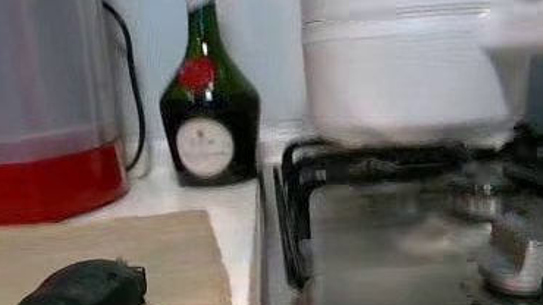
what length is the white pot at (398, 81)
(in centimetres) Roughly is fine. 16 centimetres.
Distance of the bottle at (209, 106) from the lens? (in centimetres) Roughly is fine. 54 centimetres.
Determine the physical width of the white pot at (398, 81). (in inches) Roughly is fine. 3 inches.
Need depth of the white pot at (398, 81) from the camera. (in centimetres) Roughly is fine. 42 centimetres.
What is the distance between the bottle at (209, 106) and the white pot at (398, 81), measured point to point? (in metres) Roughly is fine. 0.19 metres.
